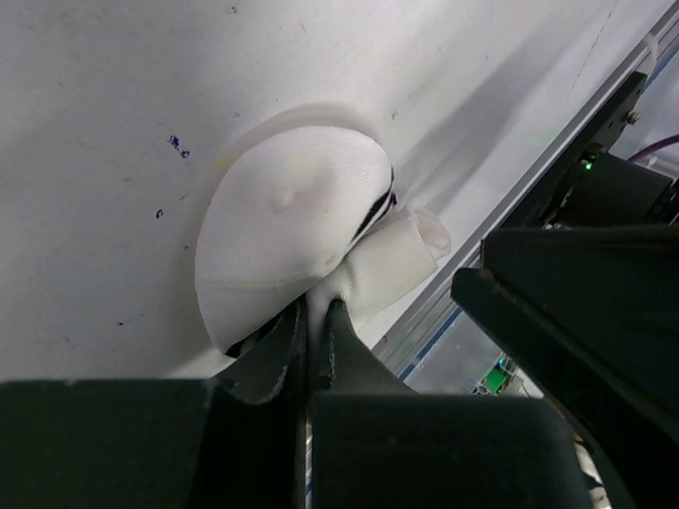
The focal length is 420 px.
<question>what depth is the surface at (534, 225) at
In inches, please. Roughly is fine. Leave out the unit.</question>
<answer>12</answer>
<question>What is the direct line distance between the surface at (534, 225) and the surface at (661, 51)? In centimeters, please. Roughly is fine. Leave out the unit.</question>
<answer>20</answer>
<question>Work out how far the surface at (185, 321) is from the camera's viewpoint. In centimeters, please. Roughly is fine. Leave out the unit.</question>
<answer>12</answer>
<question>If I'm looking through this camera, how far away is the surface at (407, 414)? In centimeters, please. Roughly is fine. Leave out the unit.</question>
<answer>3</answer>
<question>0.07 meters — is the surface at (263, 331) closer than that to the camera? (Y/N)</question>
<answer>N</answer>
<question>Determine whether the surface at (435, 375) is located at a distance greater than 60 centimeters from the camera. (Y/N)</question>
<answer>N</answer>
